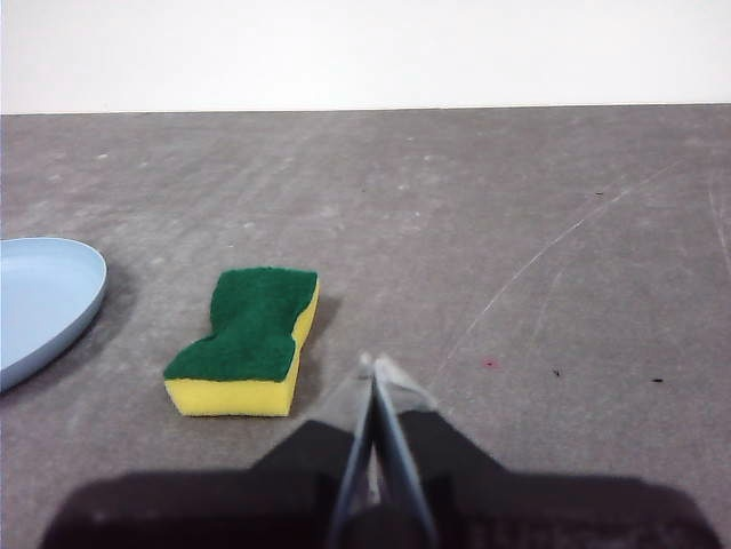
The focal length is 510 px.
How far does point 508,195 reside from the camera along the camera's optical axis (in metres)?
0.492

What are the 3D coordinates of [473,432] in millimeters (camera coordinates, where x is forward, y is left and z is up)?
(264, -50, -82)

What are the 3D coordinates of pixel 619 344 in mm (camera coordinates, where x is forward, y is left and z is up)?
(310, -147, -43)

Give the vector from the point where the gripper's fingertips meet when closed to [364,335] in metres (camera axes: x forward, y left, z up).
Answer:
(0.199, 0.006, -0.015)

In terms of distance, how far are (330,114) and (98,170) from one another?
32.0 cm

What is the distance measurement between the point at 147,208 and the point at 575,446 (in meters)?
0.447

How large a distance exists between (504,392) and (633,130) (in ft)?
1.526

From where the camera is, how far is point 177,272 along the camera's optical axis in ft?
1.362

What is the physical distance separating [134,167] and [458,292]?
455 millimetres

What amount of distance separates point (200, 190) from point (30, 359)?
287mm

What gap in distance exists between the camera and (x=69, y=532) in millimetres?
53

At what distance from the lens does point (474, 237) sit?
42.9 centimetres

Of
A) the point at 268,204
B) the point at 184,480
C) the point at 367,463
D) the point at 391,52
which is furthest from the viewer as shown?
the point at 391,52

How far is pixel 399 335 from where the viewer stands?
330 mm

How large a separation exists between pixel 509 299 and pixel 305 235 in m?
0.190

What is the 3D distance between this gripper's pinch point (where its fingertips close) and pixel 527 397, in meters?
0.174

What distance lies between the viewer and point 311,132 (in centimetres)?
69.7

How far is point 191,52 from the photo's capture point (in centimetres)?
76.9

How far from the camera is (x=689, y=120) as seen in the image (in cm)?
62.8

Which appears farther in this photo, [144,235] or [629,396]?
[144,235]

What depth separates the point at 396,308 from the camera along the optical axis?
13.98 inches

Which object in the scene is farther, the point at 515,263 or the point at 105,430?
the point at 515,263

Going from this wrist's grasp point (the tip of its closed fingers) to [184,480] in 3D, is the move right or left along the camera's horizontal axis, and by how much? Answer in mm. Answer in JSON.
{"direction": "left", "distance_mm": 21}

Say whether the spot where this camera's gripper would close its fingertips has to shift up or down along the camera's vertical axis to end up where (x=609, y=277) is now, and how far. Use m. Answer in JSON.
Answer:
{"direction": "up", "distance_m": 0.023}

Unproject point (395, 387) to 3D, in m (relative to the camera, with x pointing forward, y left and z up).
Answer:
(0.111, -0.005, -0.025)

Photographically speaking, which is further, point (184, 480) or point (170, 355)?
point (170, 355)

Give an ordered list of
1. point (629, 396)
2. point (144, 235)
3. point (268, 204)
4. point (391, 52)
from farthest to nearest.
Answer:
1. point (391, 52)
2. point (268, 204)
3. point (144, 235)
4. point (629, 396)
